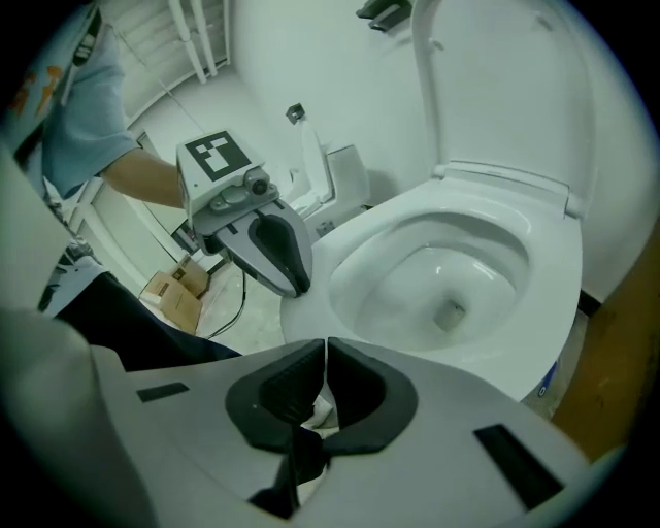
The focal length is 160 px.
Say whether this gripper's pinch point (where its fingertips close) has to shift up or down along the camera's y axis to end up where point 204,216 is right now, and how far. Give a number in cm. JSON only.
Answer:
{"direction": "up", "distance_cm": 9.6}

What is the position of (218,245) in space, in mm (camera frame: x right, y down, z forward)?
(-109, -15, 137)

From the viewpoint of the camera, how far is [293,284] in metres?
0.140

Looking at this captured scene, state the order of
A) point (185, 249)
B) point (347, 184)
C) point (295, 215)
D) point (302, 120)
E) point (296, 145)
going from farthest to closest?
point (185, 249) → point (296, 145) → point (302, 120) → point (347, 184) → point (295, 215)

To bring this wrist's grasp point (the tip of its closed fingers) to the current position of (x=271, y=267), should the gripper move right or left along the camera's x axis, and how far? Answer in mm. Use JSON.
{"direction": "left", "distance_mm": 43}

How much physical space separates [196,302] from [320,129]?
2174 millimetres

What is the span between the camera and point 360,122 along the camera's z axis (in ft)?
2.274

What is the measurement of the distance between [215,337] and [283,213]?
138.0 cm

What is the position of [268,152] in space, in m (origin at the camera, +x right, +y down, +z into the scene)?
(-0.821, -1.521, 1.846)

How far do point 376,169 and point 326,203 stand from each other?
0.423m

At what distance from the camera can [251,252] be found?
0.134 metres

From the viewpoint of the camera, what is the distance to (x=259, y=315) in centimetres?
98.9

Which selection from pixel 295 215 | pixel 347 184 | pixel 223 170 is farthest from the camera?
pixel 347 184

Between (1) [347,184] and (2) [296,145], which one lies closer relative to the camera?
(1) [347,184]

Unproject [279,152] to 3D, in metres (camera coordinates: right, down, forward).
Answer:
(-0.674, -1.546, 1.904)

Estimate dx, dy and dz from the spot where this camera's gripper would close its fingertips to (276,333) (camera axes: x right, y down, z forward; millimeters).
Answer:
(-278, 356, 705)

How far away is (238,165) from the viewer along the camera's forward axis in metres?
0.126

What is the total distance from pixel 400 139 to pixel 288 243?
0.792 m

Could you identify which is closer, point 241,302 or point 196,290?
point 241,302

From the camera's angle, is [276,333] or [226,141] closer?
[226,141]

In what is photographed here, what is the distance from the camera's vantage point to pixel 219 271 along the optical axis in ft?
6.866

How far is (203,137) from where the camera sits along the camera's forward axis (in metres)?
0.104

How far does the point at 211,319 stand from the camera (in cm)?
124.8

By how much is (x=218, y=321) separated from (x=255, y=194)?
148.9cm

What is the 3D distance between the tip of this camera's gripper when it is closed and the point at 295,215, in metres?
0.136

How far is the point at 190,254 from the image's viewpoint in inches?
82.35

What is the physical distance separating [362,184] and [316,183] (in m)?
0.279
